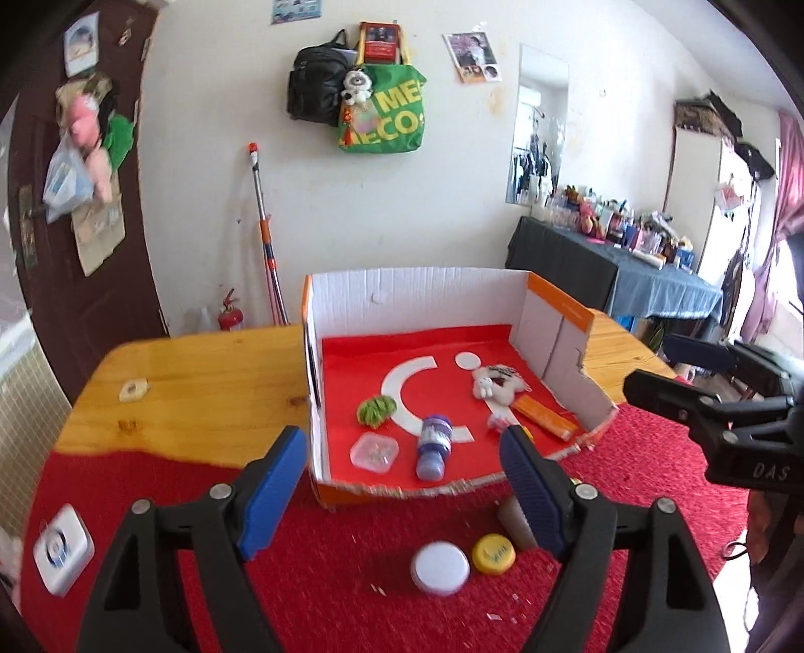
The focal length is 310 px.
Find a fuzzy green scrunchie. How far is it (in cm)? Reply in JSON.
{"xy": [381, 407], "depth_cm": 27.9}
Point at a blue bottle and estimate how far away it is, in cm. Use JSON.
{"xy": [436, 427], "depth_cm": 25.2}
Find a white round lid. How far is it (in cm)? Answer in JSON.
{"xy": [439, 567], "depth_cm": 16.9}
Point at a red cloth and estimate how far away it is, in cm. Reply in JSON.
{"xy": [316, 574], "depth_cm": 16.6}
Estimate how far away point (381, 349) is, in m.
0.38
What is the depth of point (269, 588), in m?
0.15
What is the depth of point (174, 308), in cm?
126.1
